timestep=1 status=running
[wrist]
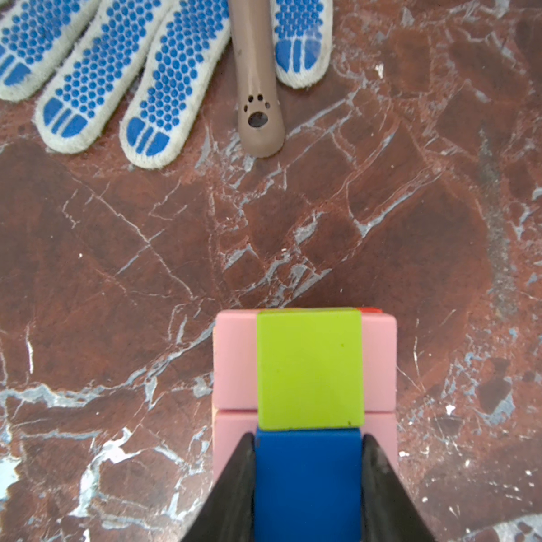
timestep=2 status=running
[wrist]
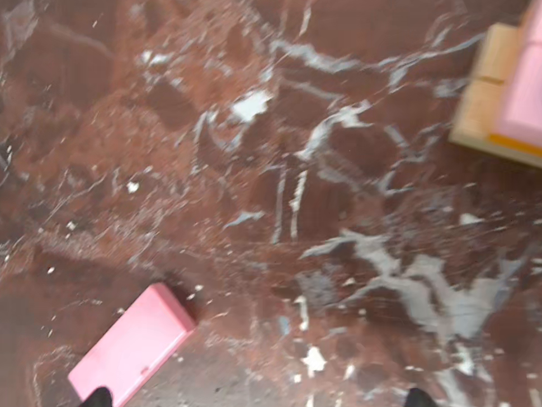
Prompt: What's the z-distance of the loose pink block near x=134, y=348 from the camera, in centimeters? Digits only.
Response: 18.4

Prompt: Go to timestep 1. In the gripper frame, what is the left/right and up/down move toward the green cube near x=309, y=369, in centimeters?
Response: 0.2 to the right; 2.6 up

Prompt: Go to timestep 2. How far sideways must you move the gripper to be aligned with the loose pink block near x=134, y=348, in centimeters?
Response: 5.6 to the left

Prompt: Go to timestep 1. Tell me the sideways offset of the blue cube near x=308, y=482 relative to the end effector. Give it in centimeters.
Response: 0.2 to the right

